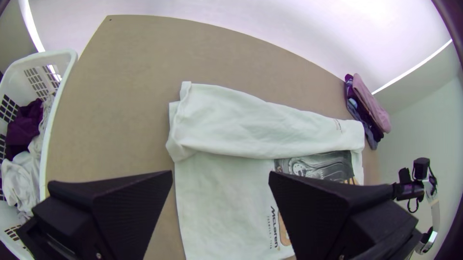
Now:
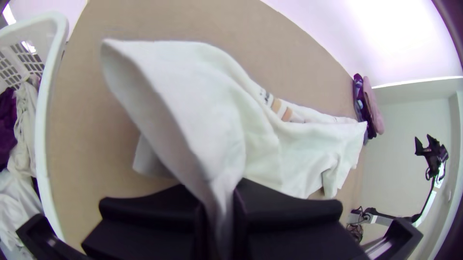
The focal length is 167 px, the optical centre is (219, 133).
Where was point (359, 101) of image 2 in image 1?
[350, 99]
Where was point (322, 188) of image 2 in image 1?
hidden
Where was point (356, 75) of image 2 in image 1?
[346, 76]
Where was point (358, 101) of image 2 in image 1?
[349, 100]
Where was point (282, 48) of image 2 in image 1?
[222, 55]
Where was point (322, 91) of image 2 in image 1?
[281, 87]
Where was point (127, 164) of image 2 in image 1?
[89, 126]
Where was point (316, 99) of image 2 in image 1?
[268, 93]
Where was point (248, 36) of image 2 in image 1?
[185, 51]
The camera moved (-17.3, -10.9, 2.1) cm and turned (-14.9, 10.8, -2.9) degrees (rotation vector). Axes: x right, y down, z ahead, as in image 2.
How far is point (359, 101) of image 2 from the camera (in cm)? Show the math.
Match in image 1: (350, 99)
Lens distortion: too large to triangulate
Depth: about 52.8 cm
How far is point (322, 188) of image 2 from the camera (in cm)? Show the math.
Match in image 1: hidden, so can't triangulate
Depth: about 33.6 cm
